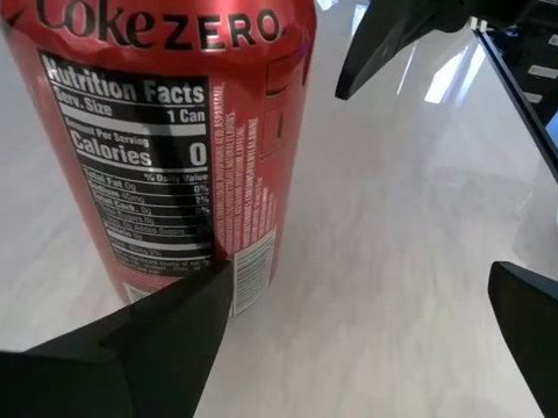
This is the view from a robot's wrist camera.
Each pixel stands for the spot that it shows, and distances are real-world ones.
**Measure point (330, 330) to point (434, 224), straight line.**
8.8 centimeters

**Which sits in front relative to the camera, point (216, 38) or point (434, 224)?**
point (216, 38)

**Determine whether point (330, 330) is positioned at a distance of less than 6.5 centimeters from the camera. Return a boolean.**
false

